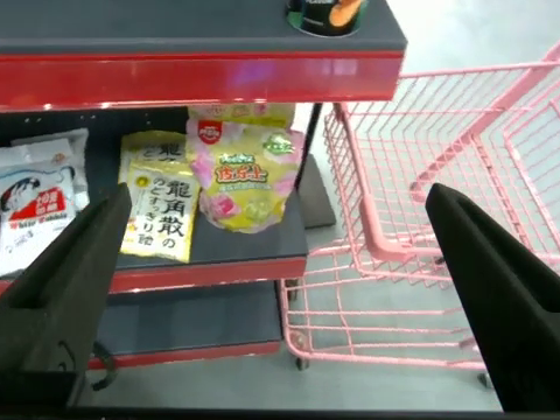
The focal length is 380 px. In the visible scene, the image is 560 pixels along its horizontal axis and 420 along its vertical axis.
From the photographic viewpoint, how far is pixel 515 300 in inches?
3.60

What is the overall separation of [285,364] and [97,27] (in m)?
0.984

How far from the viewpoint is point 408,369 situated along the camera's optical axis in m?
1.102

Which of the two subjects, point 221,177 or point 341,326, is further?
point 341,326

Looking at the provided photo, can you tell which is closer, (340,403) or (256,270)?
(256,270)

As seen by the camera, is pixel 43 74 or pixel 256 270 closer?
pixel 43 74

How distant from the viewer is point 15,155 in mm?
621

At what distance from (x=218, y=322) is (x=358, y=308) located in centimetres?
42.6

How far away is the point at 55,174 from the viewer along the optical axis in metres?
0.625

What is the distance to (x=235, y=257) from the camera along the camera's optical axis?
653 mm

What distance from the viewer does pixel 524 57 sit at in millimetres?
2126

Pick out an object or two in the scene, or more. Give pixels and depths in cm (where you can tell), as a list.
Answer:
- pink wire cart (482,71)
- green-yellow bag (249,169): 57.5 cm
- white packet (33,200): 60.0 cm

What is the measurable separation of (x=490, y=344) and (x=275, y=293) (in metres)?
0.967

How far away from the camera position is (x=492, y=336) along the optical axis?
0.100 m

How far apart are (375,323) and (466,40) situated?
1.760 meters

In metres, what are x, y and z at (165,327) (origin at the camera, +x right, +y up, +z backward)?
(-0.299, -0.304, -0.957)

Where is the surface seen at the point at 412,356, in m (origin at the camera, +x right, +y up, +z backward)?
(0.359, -0.404, -1.080)

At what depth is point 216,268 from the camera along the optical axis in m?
0.647
